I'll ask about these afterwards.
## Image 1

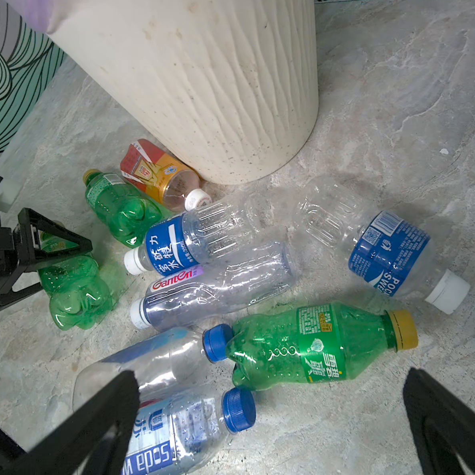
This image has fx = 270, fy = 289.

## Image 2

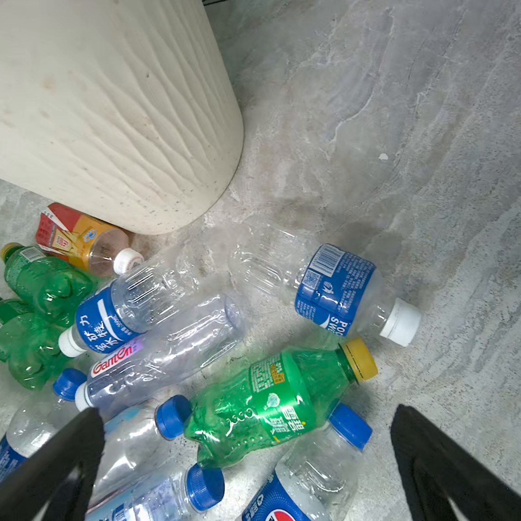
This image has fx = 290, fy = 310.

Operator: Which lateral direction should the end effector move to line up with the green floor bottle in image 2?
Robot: left
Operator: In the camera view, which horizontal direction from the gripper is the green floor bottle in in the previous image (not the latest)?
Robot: right
